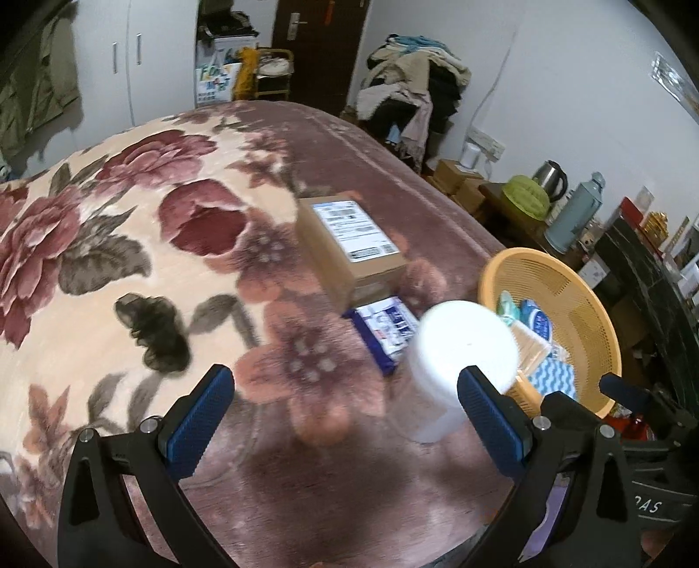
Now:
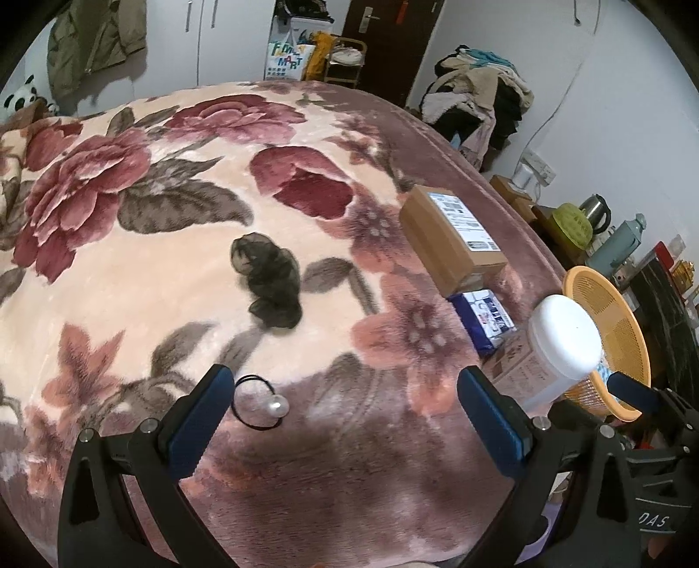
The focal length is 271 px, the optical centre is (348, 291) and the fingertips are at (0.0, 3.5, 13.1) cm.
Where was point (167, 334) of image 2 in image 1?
[95, 385]
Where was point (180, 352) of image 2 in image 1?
[104, 400]
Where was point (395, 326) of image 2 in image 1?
[275, 357]
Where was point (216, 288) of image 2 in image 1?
[125, 341]
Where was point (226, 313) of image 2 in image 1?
[133, 362]
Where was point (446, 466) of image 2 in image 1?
[340, 496]
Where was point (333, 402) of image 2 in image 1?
[223, 436]
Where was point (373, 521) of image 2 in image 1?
[274, 546]
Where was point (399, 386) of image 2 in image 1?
[283, 418]
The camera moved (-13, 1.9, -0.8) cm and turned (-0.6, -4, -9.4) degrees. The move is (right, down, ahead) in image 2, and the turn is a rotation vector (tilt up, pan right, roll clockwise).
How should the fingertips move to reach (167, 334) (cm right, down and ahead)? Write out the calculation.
Match in image 1: (95, 385)
Lens distortion: too large to triangulate
Depth by eye ~ 24.9 cm
Right of the camera ~ -20.1 cm
Down from the camera ~ 4.7 cm
From the fingertips = (right, down, depth) - fingertips = (-20.1, 4.7, 24.9) - (0.0, 3.5, 13.1) = (-20.1, 1.2, 11.8) cm
If I closed now, would that point be between the fingertips? no
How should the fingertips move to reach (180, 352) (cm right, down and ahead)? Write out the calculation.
Match in image 1: (104, 400)
Lens distortion: too large to triangulate
Depth by eye ~ 24.0 cm
Right of the camera ~ -17.8 cm
Down from the camera ~ 6.4 cm
From the fingertips = (right, down, depth) - fingertips = (-17.8, 6.4, 24.0) - (0.0, 3.5, 13.1) = (-17.8, 2.9, 10.9) cm
If I closed now, would that point be between the fingertips? no
